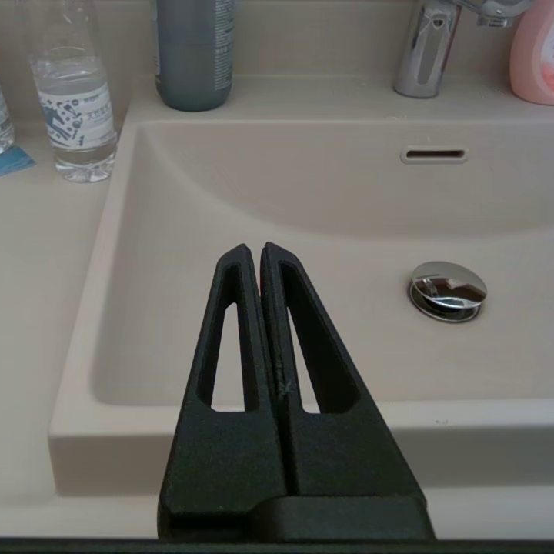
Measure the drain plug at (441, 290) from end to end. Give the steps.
Actual size ≈ 6.2 cm
Edges: (411, 280), (481, 303)
Size in pixels = √((481 − 411)² + (303 − 280)²) = 74 px
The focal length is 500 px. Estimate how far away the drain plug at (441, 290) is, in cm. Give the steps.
Distance = focal length × actual size / size in pixels = 500 × 6.2 / 74 = 41.9 cm
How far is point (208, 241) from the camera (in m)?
0.470
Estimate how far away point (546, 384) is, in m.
0.382
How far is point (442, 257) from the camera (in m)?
0.498
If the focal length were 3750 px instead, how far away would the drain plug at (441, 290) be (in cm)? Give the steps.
Distance = focal length × actual size / size in pixels = 3750 × 6.2 / 74 = 314.2 cm
